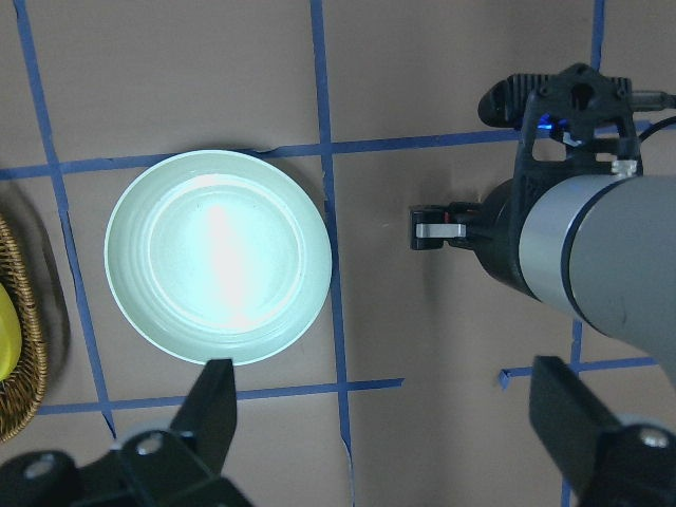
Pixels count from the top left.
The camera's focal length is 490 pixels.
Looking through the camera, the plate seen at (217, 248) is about 18 inches away.
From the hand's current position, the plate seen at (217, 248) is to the left.
